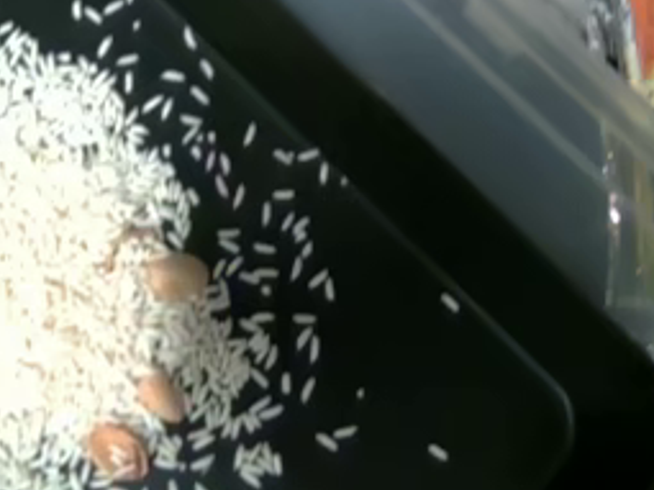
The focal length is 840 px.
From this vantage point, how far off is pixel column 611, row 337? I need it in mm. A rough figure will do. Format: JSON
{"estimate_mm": 227}
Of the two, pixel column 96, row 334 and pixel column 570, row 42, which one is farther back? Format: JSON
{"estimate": "pixel column 96, row 334"}
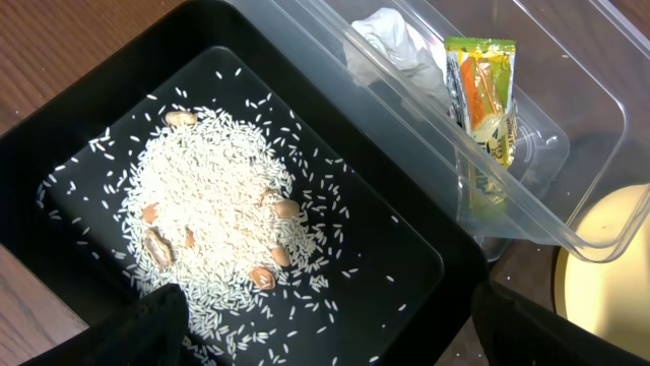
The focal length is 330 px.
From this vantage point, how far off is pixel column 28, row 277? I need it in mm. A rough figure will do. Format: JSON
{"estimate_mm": 206}
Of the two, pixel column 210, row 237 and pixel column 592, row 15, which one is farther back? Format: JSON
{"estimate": "pixel column 592, row 15"}
